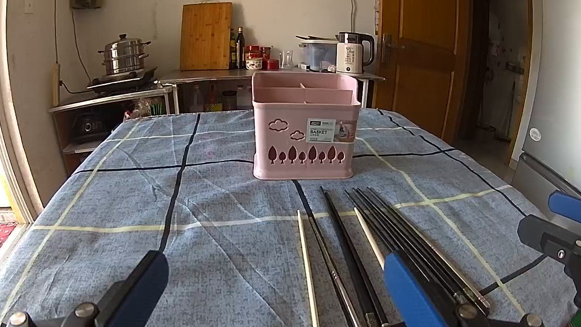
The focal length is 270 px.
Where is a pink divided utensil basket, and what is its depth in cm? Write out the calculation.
Location: (306, 115)
Endpoints: (254, 125), (356, 124)
Size in the image = sqrt((356 - 254)**2 + (125 - 124)**2) = 102 px
True size ~ 13.7 cm
Distance = focal length * true size / size in the image = 270 * 13.7 / 102 = 36.3 cm
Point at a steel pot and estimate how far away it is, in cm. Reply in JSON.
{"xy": [124, 55], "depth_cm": 118.1}
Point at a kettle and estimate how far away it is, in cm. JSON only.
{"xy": [350, 51], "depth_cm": 126.6}
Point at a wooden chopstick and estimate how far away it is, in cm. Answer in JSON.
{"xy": [306, 263], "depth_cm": 23.9}
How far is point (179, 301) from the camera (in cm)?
19.5
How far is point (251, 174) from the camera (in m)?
0.396
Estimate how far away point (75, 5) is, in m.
1.102
